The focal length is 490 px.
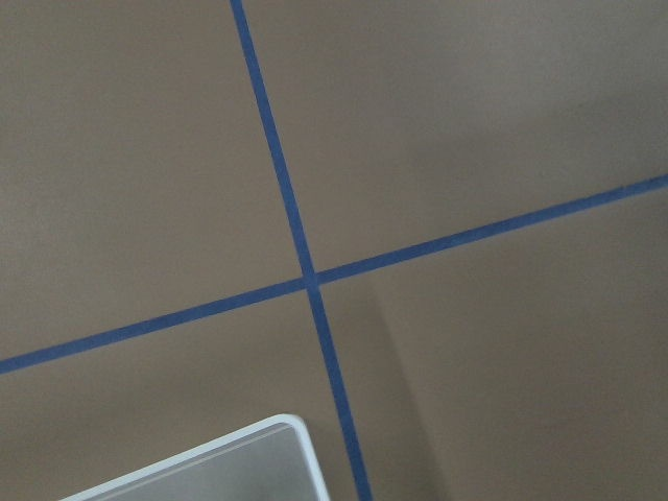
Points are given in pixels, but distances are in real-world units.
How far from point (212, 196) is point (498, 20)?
291mm

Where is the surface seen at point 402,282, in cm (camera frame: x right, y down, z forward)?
(5.3, 2.3, 37.8)

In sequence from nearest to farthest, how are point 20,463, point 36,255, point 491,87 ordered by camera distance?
point 20,463 < point 36,255 < point 491,87

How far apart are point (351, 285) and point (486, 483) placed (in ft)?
0.57

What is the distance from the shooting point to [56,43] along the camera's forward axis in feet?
1.38

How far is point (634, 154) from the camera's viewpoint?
399 mm

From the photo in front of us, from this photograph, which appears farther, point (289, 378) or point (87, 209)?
point (87, 209)

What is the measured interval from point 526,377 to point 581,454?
6.6cm

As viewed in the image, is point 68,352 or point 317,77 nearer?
point 68,352

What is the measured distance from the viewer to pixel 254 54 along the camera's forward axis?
41.8 cm

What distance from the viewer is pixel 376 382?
0.36 metres

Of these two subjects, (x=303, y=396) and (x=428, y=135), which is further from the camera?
(x=428, y=135)

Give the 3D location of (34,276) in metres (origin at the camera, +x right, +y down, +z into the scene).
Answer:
(-0.234, 0.018, 0.379)

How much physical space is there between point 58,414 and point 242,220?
0.648 feet

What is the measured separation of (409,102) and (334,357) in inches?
8.62

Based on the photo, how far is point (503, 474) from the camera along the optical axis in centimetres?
34.9

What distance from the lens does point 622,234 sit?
0.39 meters

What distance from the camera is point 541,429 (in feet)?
1.17

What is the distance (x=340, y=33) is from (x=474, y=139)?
14.8cm

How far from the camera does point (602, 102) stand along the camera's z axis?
40.9 centimetres

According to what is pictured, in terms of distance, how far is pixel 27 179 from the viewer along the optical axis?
39.5cm

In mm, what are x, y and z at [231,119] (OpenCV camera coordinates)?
(-86, -112, 406)

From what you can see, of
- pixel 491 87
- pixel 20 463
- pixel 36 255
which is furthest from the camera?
pixel 491 87
